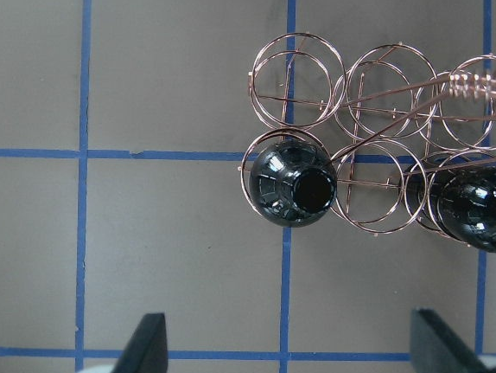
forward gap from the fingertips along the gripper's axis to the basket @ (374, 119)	32.4 centimeters
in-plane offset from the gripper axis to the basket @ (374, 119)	Right 12.8 centimeters / up 9.0 centimeters
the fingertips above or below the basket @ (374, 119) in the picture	Below
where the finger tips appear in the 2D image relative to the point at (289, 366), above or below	Above
